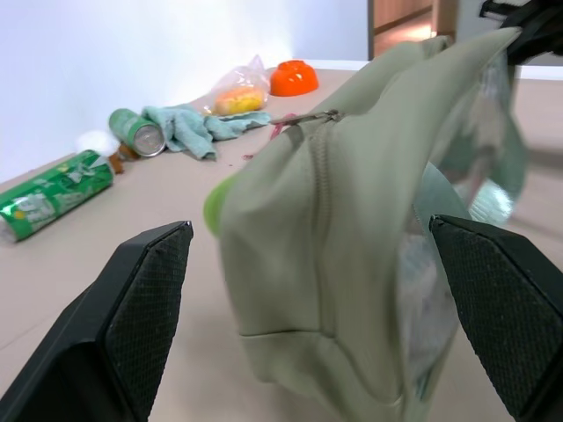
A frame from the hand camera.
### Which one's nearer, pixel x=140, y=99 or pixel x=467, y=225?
pixel x=467, y=225

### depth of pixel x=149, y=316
0.07 m

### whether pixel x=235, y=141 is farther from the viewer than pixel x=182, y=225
yep

